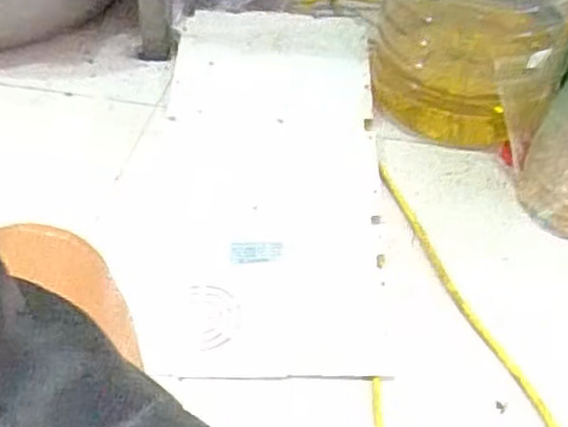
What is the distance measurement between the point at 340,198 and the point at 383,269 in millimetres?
128

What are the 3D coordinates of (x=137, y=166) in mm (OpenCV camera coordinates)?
(-227, -72, 1149)

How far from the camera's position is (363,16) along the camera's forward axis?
50.49 inches

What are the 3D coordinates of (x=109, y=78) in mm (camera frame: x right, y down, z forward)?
(-291, -225, 1249)

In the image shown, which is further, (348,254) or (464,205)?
(464,205)

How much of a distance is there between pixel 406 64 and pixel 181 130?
1.184ft

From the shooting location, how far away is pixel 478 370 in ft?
2.606

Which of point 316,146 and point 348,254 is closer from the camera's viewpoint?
point 348,254

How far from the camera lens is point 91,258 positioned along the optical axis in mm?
328

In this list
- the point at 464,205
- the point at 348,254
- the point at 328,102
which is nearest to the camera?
the point at 348,254

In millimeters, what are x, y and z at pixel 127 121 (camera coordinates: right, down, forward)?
(-251, -146, 1196)

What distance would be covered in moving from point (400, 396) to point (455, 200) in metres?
0.335

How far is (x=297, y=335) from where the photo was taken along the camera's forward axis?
2.785 feet

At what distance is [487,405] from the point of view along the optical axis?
767 millimetres

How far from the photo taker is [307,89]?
1.174 meters

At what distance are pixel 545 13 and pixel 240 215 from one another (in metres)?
0.475

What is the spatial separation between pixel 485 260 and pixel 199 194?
0.421 metres

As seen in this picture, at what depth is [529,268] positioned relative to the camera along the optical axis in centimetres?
91.4

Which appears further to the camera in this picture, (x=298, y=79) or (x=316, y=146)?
(x=298, y=79)

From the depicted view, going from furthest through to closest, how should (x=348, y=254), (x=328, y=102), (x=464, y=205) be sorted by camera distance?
(x=328, y=102)
(x=464, y=205)
(x=348, y=254)

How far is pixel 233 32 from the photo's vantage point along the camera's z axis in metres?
1.268

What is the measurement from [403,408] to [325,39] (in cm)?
68.7

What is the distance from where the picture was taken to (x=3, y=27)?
1.223 meters
